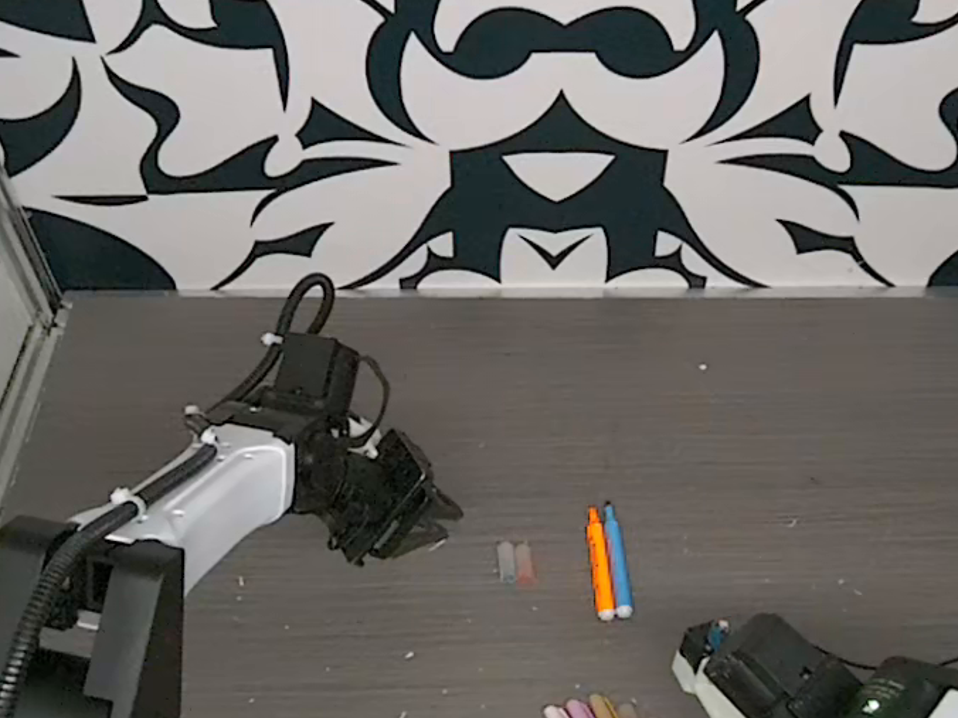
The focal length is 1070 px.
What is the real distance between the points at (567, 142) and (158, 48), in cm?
41.3
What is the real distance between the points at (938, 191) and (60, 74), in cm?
92.1
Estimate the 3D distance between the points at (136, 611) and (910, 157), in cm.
95.3
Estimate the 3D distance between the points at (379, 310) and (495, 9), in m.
0.378
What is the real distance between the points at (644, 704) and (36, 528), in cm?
56.4
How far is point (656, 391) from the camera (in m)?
1.231
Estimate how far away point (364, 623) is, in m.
0.974
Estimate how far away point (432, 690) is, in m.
0.931
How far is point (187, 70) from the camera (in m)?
1.056
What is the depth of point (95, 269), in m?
1.252
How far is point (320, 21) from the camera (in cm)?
101.9
